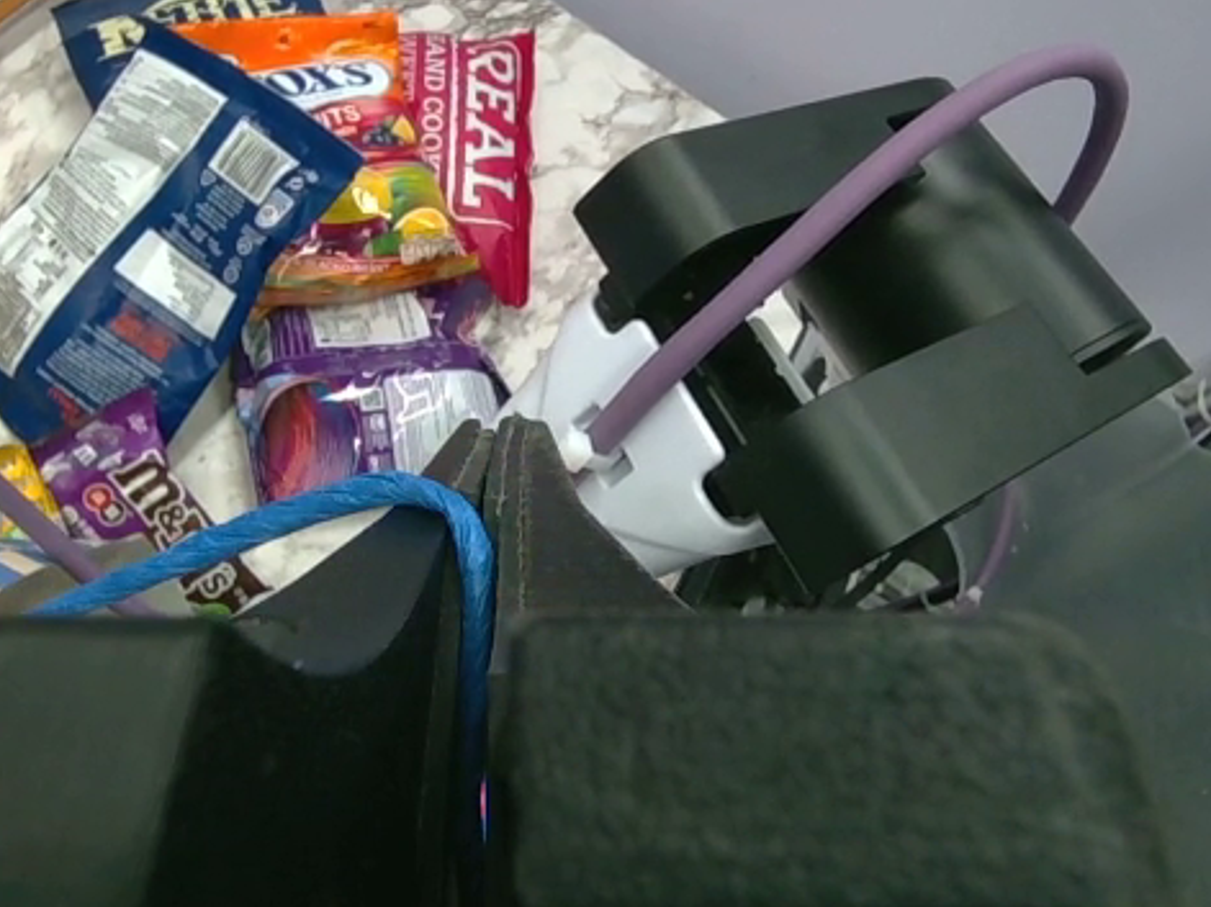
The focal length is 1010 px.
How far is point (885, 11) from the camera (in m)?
0.688
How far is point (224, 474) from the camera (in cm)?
48.7
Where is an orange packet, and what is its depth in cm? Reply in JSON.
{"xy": [386, 240], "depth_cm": 51.1}
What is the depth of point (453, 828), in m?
0.067
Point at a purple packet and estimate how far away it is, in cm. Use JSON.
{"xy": [350, 389], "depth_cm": 49.0}
